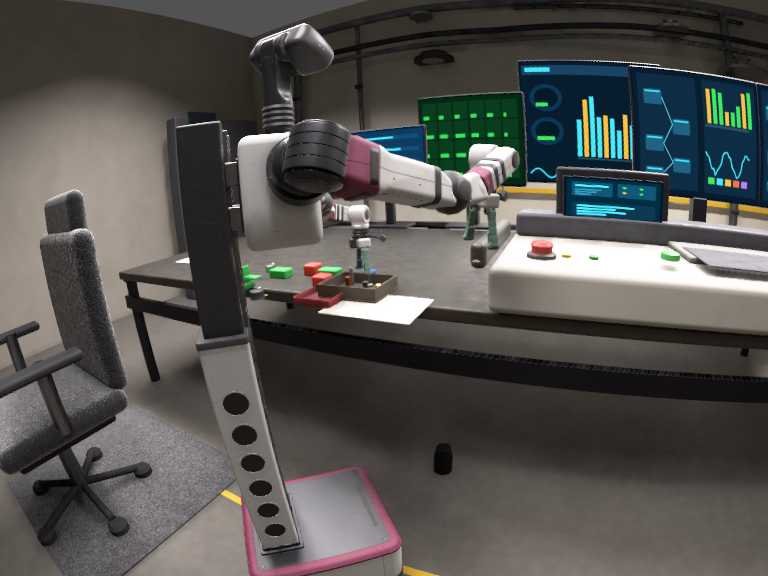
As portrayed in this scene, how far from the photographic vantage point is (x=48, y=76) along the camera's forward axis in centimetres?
228.6

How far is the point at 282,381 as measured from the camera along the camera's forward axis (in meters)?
2.25

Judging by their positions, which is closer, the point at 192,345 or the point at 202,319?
the point at 202,319

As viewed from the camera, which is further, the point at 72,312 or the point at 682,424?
the point at 682,424

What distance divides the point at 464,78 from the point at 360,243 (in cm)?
322.3

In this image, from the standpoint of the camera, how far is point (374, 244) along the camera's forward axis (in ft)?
7.46

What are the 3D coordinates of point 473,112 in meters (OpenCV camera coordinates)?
(0.585, -1.147, 2.326)

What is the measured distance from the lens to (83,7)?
2351 mm

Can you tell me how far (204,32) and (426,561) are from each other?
557.0 centimetres

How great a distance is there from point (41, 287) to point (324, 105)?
379.9cm

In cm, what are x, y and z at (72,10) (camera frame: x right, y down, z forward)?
(-308.0, -274.4, 225.6)

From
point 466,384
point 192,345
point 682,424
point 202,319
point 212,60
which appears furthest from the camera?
point 212,60

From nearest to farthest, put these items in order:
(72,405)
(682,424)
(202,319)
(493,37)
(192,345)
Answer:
(202,319) < (72,405) < (682,424) < (192,345) < (493,37)

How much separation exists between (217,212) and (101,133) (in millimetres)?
3745

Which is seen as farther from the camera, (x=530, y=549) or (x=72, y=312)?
(x=72, y=312)

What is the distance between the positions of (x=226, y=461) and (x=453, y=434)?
3.425 feet

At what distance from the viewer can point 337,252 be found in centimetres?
209.7

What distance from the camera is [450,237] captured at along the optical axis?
239.2 cm

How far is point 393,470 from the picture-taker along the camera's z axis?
149.2 centimetres

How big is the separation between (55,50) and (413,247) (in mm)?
3863

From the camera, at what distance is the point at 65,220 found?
1.03 meters

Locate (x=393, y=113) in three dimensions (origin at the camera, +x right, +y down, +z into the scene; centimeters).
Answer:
(10.8, -199.1, 414.5)

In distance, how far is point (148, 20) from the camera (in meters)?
3.10
